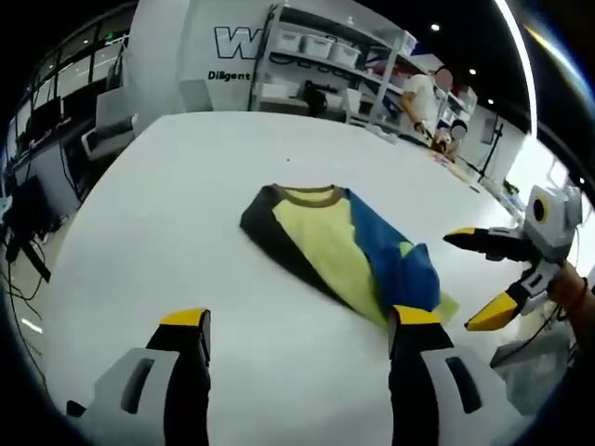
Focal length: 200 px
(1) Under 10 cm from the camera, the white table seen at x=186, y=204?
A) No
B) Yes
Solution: A) No
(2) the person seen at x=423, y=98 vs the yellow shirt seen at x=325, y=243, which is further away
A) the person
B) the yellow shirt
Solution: A) the person
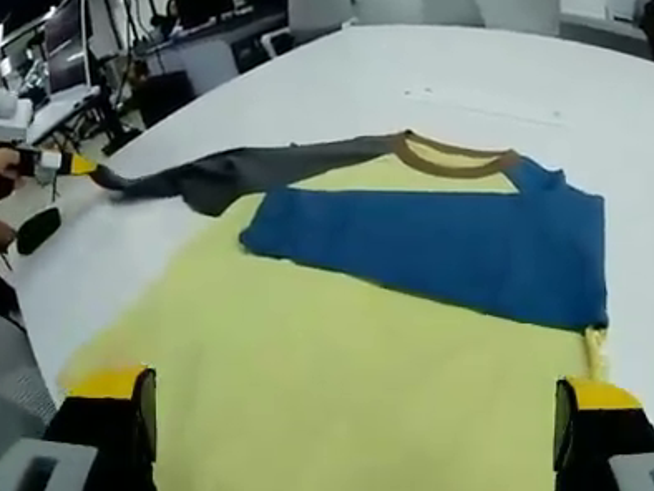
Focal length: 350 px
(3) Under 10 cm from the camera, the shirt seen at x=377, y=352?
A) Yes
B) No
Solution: B) No
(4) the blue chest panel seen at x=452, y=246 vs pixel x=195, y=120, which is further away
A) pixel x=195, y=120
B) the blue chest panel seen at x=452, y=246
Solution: A) pixel x=195, y=120
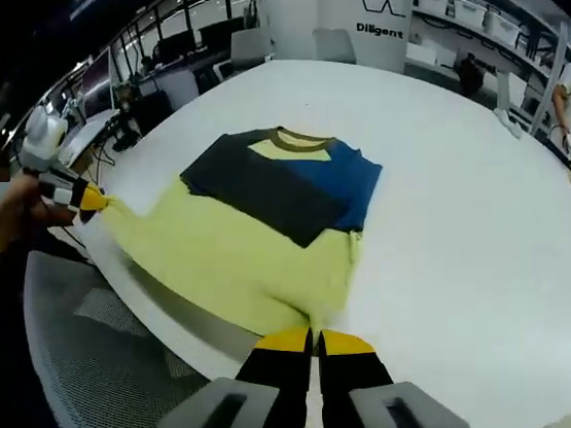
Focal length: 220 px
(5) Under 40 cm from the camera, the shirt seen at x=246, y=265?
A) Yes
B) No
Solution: A) Yes
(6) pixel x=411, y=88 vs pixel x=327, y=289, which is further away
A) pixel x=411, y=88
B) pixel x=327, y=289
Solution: A) pixel x=411, y=88
